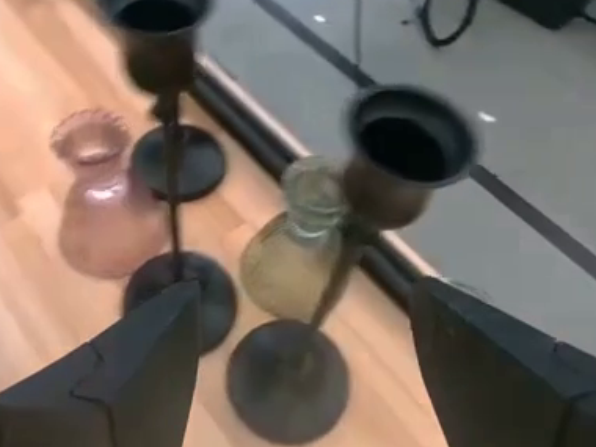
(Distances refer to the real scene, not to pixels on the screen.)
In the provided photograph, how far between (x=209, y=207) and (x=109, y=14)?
0.218 m

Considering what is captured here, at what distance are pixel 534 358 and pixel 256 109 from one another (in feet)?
1.106

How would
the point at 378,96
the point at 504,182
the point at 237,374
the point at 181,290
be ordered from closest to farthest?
1. the point at 181,290
2. the point at 378,96
3. the point at 237,374
4. the point at 504,182

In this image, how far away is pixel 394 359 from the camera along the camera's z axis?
0.307 meters

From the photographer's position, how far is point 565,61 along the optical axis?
196.7 cm

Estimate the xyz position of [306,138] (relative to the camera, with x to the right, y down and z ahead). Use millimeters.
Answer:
(23, -260, 1559)

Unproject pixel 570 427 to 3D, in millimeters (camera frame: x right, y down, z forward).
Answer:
(32, 24, 63)

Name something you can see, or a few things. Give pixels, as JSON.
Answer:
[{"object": "pinkish glass holder", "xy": [101, 201]}]

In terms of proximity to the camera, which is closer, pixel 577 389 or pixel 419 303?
pixel 577 389

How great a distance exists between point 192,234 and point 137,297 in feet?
0.190

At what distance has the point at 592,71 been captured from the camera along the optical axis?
77.00 inches

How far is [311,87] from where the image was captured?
170.1 cm

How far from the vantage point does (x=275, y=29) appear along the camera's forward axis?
1853mm

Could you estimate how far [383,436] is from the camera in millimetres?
281

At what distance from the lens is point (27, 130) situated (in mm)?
361

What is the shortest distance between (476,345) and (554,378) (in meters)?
0.017

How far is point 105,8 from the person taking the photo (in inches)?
5.34

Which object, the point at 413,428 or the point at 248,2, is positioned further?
the point at 248,2
